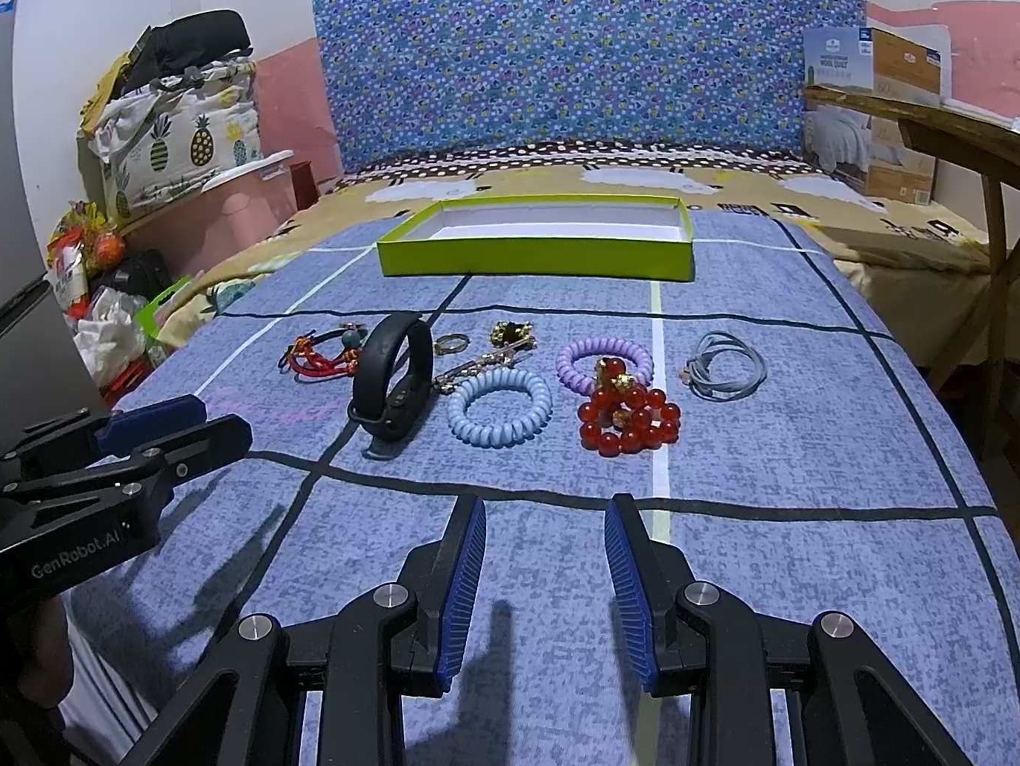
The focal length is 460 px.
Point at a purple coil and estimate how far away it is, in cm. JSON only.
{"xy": [572, 378], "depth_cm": 24.5}
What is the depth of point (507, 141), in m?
1.392
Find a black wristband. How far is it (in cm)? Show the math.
Location: (389, 415)
Endpoints: (379, 438), (409, 312)
Apparent size = √((409 - 379)² + (438 - 312)²) = 130 px
True size ≈ 6.3 cm
Depth = focal length · true size / apparent size = 460 · 6.3 / 130 = 22.3 cm
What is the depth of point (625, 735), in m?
0.105
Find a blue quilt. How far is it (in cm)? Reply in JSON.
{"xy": [832, 489], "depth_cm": 17.1}
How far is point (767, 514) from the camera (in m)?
0.166
